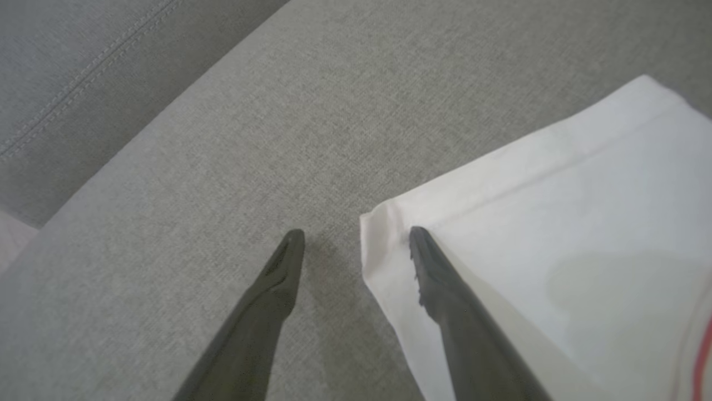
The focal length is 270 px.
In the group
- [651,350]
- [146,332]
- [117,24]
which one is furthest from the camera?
[117,24]

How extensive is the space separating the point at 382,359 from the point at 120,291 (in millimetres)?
113

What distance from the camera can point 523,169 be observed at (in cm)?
9.7

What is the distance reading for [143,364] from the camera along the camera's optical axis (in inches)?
4.00

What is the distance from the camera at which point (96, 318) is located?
0.11 m

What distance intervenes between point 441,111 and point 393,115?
0.02 metres

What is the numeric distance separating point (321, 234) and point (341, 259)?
0.040ft

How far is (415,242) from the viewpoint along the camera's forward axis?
0.09m

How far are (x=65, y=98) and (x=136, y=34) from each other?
7.8 centimetres

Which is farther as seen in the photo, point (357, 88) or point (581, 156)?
point (357, 88)

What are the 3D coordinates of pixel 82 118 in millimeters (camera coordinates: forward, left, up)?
(218, 232, 80)

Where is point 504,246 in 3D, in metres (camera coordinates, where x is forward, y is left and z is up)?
(0.092, -0.050, -0.012)

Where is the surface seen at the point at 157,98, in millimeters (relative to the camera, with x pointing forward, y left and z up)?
(245, 184, 105)

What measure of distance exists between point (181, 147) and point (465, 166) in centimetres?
13.0

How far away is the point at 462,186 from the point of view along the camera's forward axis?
3.90 inches

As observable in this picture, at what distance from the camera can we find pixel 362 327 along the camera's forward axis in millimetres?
94

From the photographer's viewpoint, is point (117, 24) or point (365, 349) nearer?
point (365, 349)

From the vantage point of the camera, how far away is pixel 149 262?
114 millimetres

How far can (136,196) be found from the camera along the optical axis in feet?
0.41

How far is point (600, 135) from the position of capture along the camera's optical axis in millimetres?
98

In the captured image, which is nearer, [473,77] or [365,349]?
[365,349]

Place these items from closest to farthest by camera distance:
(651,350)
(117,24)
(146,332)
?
(651,350) → (146,332) → (117,24)

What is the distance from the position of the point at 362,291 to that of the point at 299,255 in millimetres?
26
